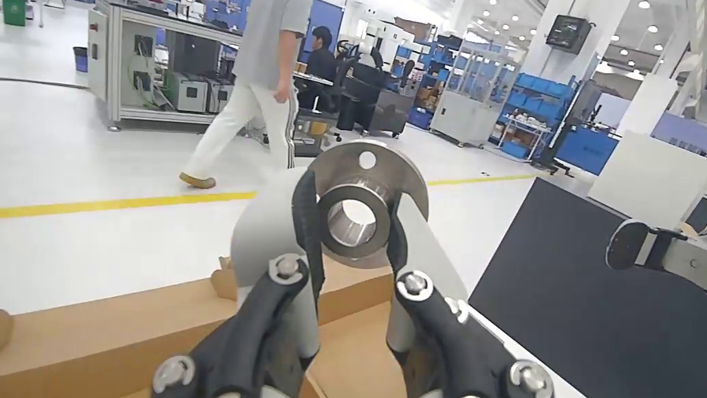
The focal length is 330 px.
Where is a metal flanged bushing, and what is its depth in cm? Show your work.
Location: (363, 177)
Edges: (363, 139), (382, 266)
Span in pixels = sqrt((382 - 363)^2 + (266 - 139)^2) = 128 px
Physical span: about 5.4 cm
Distance from the camera = focal length * physical span / span in pixels = 330 * 5.4 / 128 = 13.9 cm
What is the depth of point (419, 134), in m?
6.03
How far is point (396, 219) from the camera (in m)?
0.11
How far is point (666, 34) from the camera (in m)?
6.31
